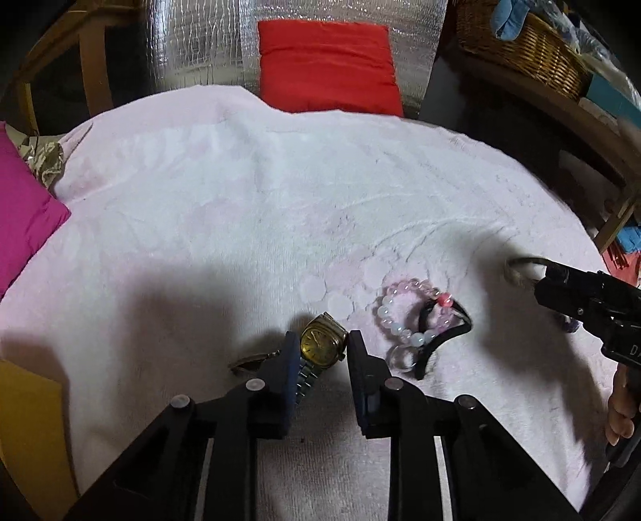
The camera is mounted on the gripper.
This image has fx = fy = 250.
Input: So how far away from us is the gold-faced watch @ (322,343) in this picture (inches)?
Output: ~4.9 inches
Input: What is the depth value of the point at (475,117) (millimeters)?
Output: ~732 millimeters
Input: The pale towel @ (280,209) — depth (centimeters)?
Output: ~19.9 centimeters
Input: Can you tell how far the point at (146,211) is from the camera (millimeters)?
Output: ~199 millimeters
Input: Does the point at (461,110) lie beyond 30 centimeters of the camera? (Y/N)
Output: Y
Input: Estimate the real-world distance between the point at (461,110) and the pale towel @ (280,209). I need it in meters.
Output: ~1.067 meters
